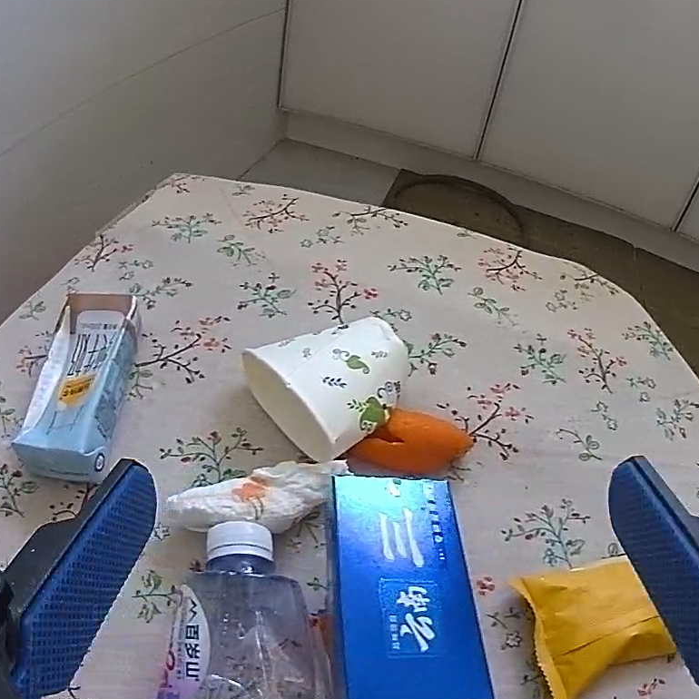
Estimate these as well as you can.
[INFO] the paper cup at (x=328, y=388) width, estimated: 8.5 cm.
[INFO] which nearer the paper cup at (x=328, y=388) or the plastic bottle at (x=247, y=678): The plastic bottle.
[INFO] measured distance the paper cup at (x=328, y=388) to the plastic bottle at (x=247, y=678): 15.5 cm.
